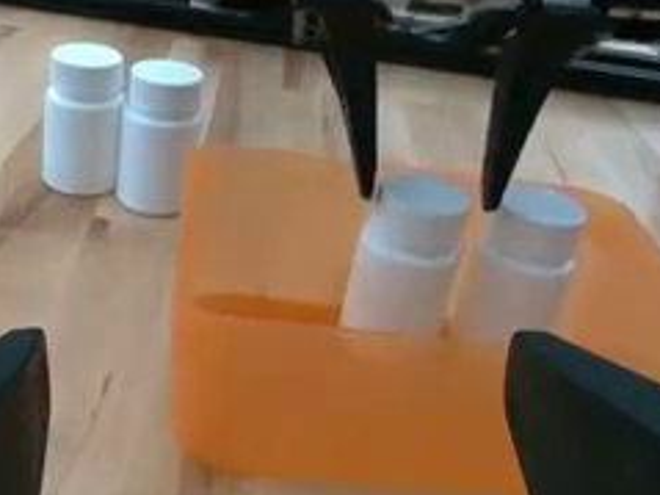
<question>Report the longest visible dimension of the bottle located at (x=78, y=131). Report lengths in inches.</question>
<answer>About 2.9 in.</answer>
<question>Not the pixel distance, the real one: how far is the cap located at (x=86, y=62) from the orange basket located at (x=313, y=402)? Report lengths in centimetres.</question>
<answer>About 21.8 cm.</answer>
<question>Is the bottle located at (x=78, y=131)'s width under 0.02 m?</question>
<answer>No.</answer>
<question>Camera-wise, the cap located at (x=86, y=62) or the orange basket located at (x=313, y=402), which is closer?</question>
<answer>The orange basket.</answer>
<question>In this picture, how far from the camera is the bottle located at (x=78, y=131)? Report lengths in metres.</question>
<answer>About 0.442 m.</answer>
